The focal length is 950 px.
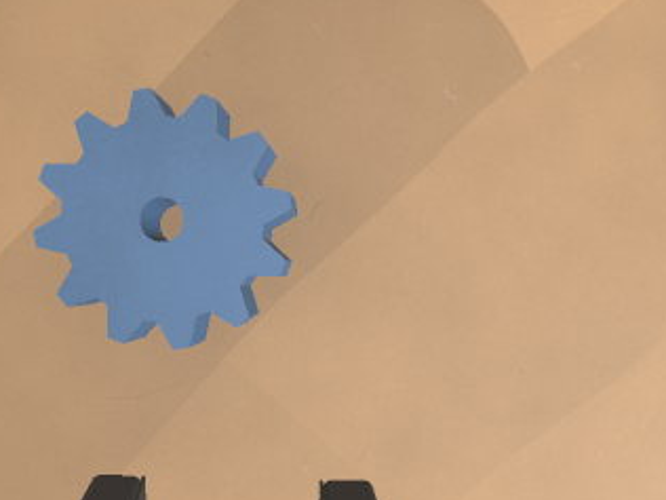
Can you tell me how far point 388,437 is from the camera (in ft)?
0.703

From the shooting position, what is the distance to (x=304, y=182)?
21.6 cm

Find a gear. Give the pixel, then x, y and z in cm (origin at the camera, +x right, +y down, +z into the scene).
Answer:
[135,205], at (-4.1, -0.9, 19.5)

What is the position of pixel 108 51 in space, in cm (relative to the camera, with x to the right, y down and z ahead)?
(-5.1, -4.5, 21.8)

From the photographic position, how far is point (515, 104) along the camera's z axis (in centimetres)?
21.6

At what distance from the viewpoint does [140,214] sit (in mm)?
195

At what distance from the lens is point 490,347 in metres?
0.214

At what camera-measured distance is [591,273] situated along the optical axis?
214 mm

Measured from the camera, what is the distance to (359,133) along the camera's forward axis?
0.216 meters

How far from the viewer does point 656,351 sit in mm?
214
